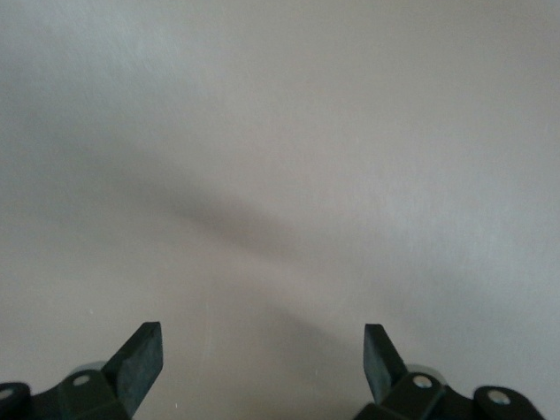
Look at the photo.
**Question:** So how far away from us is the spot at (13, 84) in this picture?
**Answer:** 9.2 inches

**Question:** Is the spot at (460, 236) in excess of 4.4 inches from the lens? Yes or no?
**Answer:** yes

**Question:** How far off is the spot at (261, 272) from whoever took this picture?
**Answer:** 10.1 inches

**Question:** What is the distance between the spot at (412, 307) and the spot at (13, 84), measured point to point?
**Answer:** 12.9 inches

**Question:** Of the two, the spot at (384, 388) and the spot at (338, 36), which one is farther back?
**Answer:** the spot at (338, 36)

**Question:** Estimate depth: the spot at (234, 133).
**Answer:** 9.5 inches

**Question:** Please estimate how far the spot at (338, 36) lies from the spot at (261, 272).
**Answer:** 6.9 inches

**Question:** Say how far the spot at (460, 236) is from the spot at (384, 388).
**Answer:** 6.9 inches

